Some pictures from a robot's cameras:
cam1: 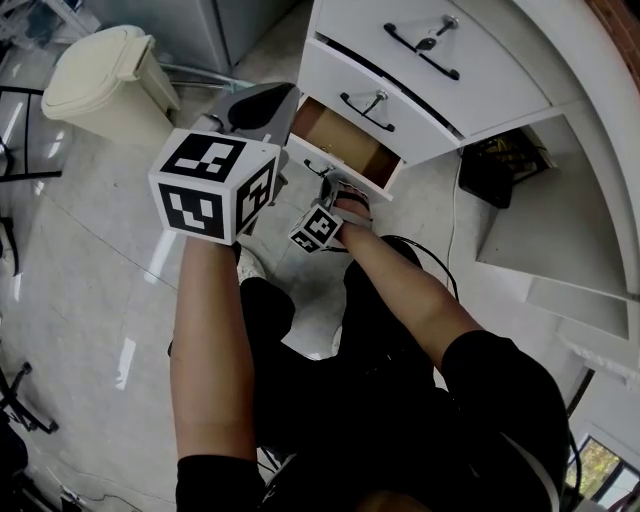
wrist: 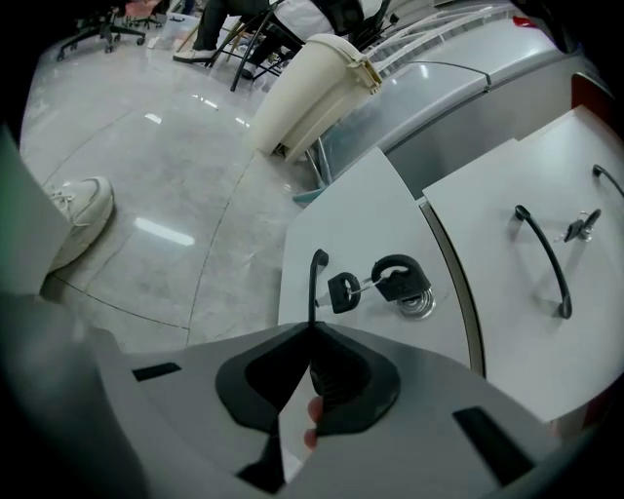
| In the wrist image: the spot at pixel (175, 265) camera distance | 18.1 cm |
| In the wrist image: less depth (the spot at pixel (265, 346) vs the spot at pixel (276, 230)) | the spot at pixel (265, 346) |
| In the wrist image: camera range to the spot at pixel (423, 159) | 36.0 cm |
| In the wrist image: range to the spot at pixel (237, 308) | 22.5 cm |
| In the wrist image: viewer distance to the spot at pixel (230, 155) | 33.9 cm |
